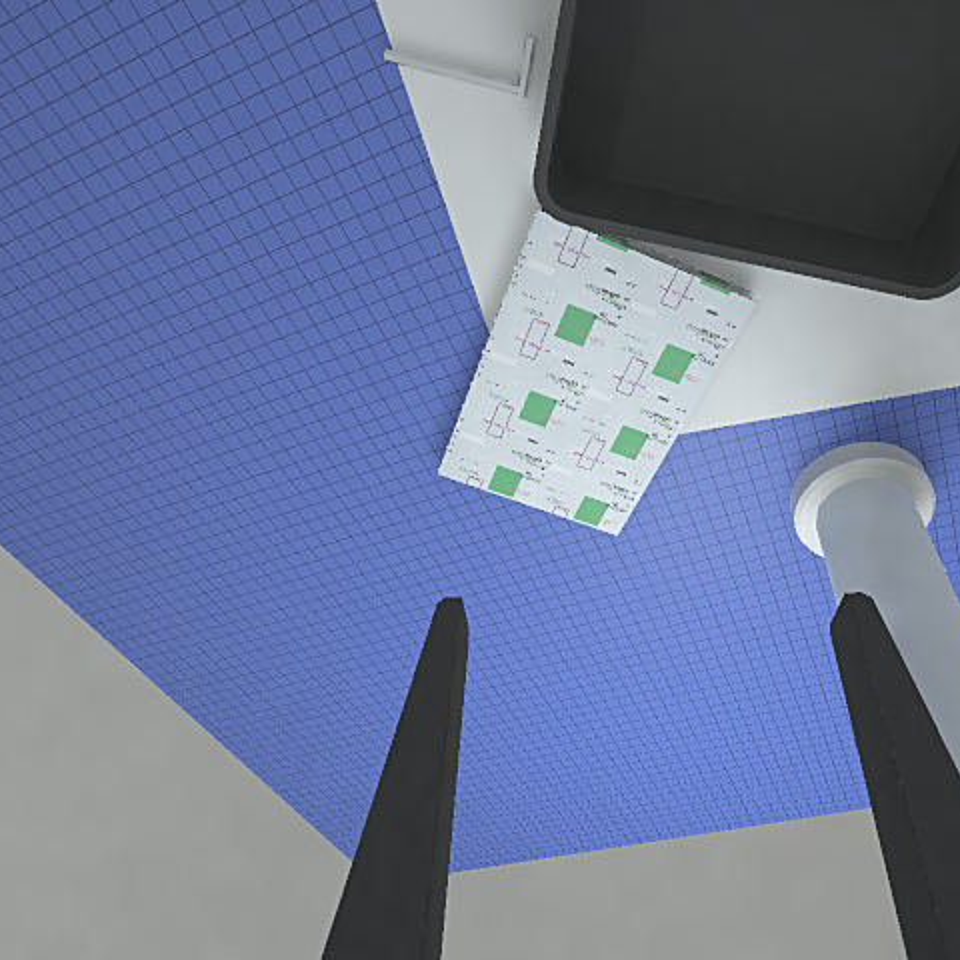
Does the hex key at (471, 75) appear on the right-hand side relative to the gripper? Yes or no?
no
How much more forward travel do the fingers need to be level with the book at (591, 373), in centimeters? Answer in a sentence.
The along-axis distance from the fingertips to the book at (591, 373) works out to 29.5 cm.
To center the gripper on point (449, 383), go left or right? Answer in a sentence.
With respect to the fingers, point (449, 383) is located on the left.
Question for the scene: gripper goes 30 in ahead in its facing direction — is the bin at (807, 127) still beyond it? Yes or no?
no
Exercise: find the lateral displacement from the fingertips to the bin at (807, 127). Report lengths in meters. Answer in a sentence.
For the fingers to line up with the bin at (807, 127), the hand should shift 0.106 m to the right.
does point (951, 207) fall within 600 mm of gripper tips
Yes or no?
yes
